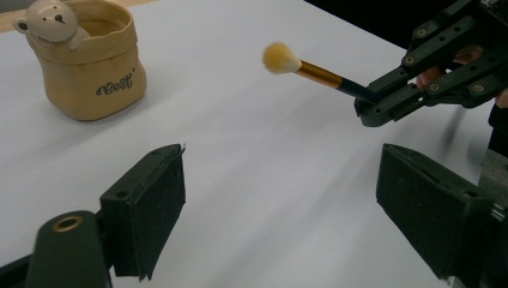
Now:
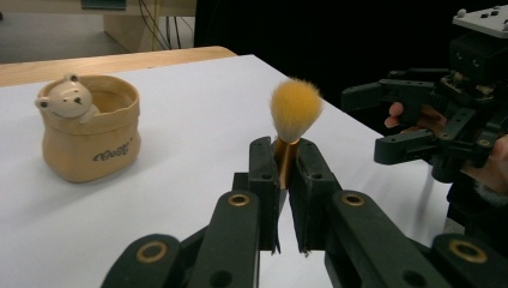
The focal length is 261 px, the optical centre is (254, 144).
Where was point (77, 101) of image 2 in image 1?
[59, 19]
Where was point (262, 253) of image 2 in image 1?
[286, 179]
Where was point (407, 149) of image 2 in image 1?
moved
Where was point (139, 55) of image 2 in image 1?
out of view
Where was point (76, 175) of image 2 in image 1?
[82, 112]
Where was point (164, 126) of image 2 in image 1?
[171, 61]
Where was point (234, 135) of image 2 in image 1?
[247, 64]
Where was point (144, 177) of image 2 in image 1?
[154, 111]
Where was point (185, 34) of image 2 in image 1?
out of view
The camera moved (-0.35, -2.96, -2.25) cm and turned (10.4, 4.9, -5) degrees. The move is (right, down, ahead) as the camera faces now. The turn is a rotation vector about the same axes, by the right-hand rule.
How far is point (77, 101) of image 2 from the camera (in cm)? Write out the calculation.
In image 1: (59, 19)
Lens distortion: small
With the camera's turn undone = (59, 19) rotated by (-10.4, -4.9, 5) degrees = (48, 50)
Disparity in y = 50 - 101 = -51 px
Pixels from centre = 50 - 144 = -94 px
Depth = (focal length * move down - pixels from centre * move ahead) / disparity = (261 * (-2.96) - (-94) * (-2.25)) / (-51) = (-772.56 - 211.5) / (-51) = -984.06 / (-51) = 19.3 cm
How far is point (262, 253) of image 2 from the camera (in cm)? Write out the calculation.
In image 1: (286, 179)
Lens distortion: small
With the camera's turn undone = (286, 179) rotated by (-10.4, -4.9, 5) degrees = (259, 230)
Disparity in y = 230 - 253 = -23 px
Pixels from centre = 230 - 144 = 86 px
Depth = (focal length * move down - pixels from centre * move ahead) / disparity = (261 * (-2.96) - 86 * (-2.25)) / (-23) = (-772.56 - (-193.5)) / (-23) = -579.06 / (-23) = 25.2 cm
